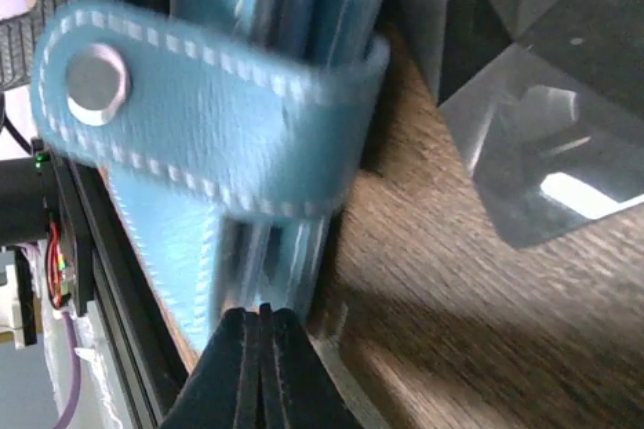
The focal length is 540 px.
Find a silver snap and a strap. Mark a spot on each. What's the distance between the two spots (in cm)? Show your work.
Silver snap: at (97, 76), depth ≈ 7.0 cm
Strap: at (247, 128), depth ≈ 6.7 cm
Offset across the image ≈ 2.1 cm
Depth offset = 7.0 - 6.7 = 0.3 cm
Total distance = √(offset across the image² + depth offset²) = √(2.1² + 0.3²) = 2.1 cm
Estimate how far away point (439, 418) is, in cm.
7.1
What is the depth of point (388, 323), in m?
0.08
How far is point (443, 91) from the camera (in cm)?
6.5
